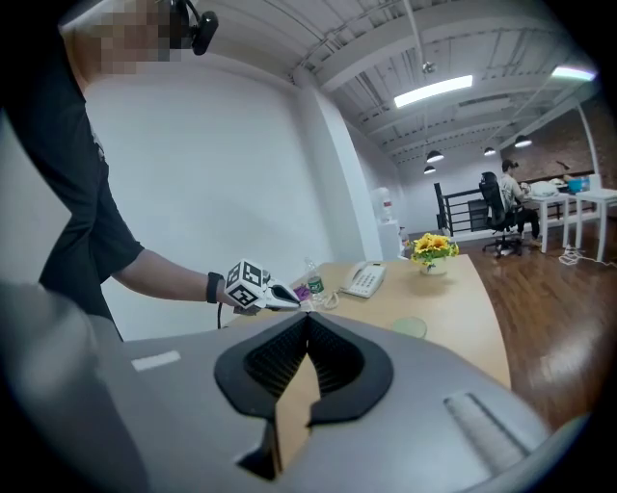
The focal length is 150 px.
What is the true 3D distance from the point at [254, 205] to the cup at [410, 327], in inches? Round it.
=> 37 inches
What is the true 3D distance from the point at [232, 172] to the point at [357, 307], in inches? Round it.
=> 38 inches
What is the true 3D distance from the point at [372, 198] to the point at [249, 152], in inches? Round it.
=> 62 inches
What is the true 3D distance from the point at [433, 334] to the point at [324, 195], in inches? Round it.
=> 51 inches
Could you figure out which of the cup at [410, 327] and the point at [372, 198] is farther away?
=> My answer is the point at [372, 198].
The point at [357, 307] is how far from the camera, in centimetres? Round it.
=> Looks like 53 centimetres.
